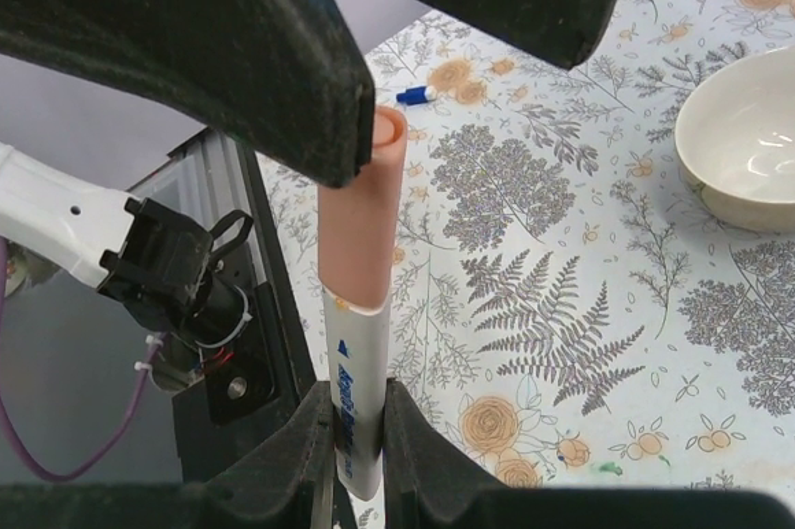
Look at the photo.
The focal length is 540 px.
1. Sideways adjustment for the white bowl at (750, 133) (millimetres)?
Should be 253 mm right.
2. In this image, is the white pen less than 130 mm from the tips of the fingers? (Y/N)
Y
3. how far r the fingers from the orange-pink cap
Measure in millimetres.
approx 80 mm
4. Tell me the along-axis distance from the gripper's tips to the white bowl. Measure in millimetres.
242 mm forward.
